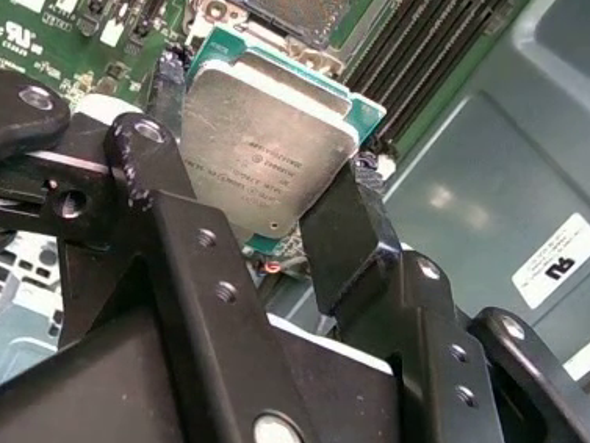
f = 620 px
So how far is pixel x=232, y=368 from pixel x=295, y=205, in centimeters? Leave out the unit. 8.9
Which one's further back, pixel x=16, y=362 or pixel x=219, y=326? pixel x=16, y=362
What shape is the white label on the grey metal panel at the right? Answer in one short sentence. The white label is rectangular.
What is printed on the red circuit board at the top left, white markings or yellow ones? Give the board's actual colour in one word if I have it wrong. Green
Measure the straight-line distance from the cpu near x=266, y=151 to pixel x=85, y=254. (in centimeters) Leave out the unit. 5.4
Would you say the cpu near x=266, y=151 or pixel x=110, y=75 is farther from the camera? pixel x=110, y=75
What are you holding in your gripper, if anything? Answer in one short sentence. I am holding a computer processor chip with a silver metal lid between my fingers.
